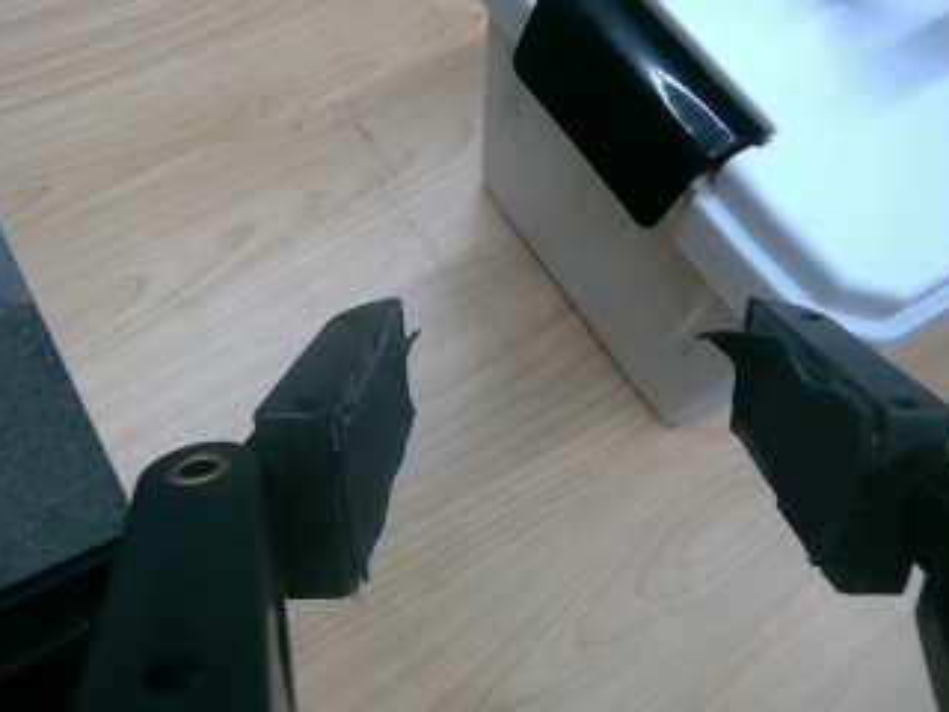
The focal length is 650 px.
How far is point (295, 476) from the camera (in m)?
0.078
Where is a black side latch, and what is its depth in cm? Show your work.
Pixel: (647, 114)
Edges: (571, 135), (681, 46)
Size in pixels = √((681 − 571)² + (135 − 46)²) = 141 px
Physical size ≈ 3.6 cm
Depth = focal length × physical size / size in pixels = 650 × 3.6 / 141 = 16.6 cm
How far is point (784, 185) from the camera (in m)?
0.153
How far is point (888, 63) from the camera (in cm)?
17.1
